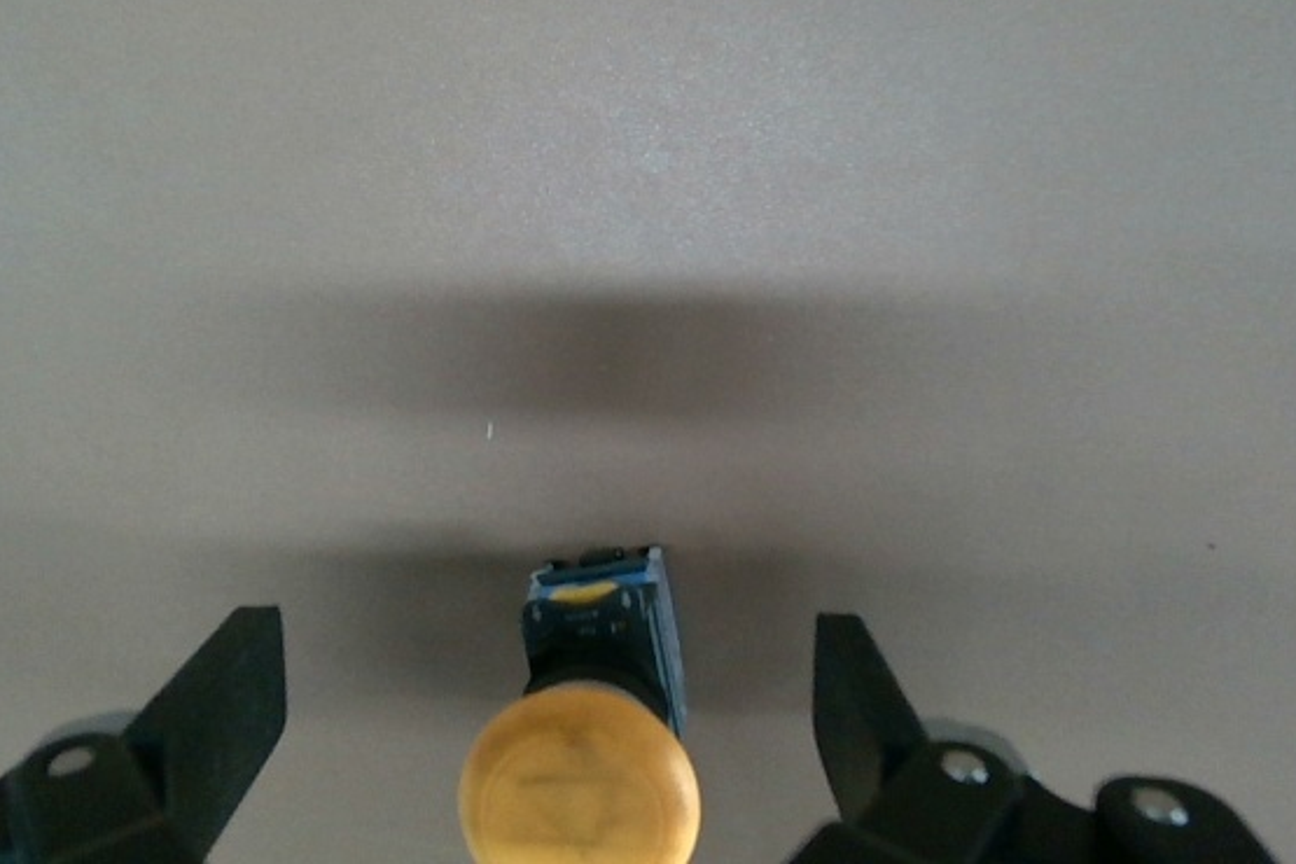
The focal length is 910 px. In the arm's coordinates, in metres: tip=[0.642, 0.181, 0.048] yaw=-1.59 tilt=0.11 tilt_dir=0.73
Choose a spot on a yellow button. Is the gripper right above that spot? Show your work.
Yellow button: at (577, 797)
Spot straight below the gripper: (558, 636)
Error right in the image ≈ 0.006 m
Error up in the image ≈ -0.014 m
Image right, in the arm's axes = (cos(yaw), sin(yaw)) = (cos(-1.59), sin(-1.59)) = (-0.019, -1.000)
Image up, in the arm's axes = (-sin(yaw), cos(yaw)) = (1.000, -0.019)
Move = error right · image right + error up · image up = 0.006 · (-0.019, -1.000) + (-0.014) · (1.000, -0.019) = (-0.014, -0.006) m
Target = tip + move = (0.642, 0.181) + (-0.014, -0.006) = (0.628, 0.175) m
Distance to move = √((-0.014)² + (-0.006)²) = 0.015 m
Lined up (within 0.02 m)? 0.015 < 0.02, so yes
